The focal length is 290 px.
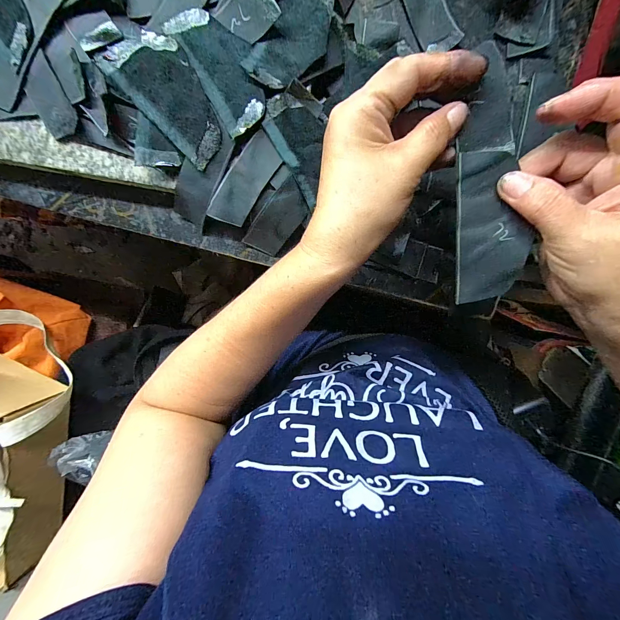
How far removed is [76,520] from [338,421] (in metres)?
0.171

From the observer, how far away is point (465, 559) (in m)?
0.143

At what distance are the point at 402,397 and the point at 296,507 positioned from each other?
0.134 metres

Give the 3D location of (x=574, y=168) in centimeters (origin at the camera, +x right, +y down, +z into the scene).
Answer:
(14.8, -7.9, 16.5)

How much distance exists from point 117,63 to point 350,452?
31.3cm

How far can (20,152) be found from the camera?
23.3cm

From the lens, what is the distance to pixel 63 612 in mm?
124

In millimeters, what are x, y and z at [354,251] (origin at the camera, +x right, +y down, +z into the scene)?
(26, -35, 173)

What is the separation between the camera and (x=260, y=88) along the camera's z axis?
0.219 metres

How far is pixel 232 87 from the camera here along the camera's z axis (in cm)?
21.8

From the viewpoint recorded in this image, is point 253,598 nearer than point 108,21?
Yes

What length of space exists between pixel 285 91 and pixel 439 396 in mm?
287

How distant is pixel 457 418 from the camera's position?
22.3 cm

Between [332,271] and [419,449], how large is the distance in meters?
0.133

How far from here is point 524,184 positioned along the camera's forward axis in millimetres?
168

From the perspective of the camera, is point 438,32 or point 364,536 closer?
point 364,536

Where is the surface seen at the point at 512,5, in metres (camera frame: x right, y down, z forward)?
(0.161, -0.242, 0.233)

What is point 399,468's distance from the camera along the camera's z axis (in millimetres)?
186

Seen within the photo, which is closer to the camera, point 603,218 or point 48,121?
point 603,218

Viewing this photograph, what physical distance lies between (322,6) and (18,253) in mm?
583

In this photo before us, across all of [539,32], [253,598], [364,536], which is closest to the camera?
[253,598]

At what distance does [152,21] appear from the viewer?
0.213m

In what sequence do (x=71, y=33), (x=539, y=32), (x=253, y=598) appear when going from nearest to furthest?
1. (x=253, y=598)
2. (x=71, y=33)
3. (x=539, y=32)
